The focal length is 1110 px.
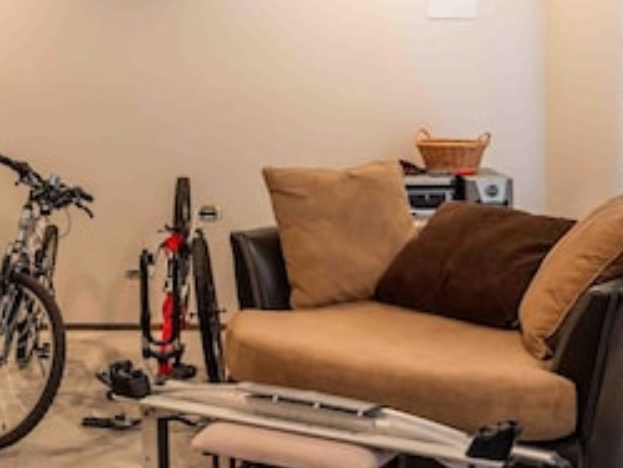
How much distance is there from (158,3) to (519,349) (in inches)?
115

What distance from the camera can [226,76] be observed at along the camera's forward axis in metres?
5.62

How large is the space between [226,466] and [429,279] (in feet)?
3.07

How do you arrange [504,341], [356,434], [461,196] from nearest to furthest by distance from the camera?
[356,434] → [504,341] → [461,196]

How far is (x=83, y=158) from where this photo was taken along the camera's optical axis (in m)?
5.56

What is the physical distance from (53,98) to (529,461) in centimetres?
335

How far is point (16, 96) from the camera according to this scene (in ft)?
18.0

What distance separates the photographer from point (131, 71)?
5.55m

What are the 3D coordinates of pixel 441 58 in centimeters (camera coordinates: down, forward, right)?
(-88, 574, 64)

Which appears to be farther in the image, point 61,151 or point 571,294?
point 61,151

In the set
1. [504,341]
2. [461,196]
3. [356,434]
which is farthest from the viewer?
[461,196]

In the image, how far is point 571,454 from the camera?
325cm

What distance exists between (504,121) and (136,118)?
1.85 meters

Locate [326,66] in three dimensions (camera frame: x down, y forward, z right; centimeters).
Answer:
(-85, 568, 7)

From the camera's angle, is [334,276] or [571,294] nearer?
[571,294]

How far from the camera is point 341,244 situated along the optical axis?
13.1 ft

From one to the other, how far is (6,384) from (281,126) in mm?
2019

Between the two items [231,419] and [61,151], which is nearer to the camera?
[231,419]

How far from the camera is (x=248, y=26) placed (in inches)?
221

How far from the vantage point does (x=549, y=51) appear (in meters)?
5.74

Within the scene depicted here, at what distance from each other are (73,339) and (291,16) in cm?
196

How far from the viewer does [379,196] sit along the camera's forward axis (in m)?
4.14

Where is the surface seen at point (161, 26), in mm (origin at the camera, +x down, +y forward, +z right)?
(-1048, 5543, -755)
